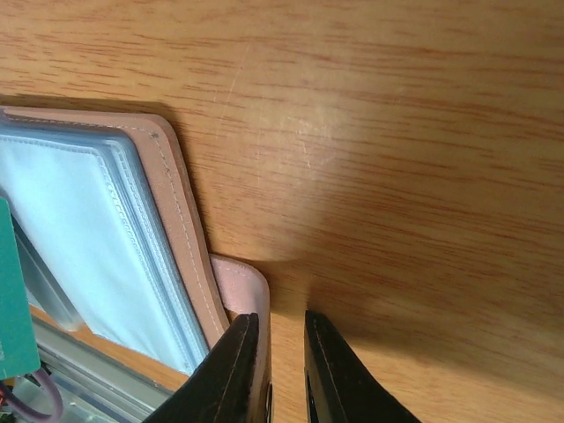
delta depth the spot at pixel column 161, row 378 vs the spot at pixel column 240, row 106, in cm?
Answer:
11.8 cm
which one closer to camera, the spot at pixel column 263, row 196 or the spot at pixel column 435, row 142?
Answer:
the spot at pixel column 435, row 142
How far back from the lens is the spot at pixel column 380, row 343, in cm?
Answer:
8.8 cm
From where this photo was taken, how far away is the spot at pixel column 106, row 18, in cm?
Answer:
6.9 cm
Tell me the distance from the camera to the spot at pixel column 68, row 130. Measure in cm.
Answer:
8.7 cm
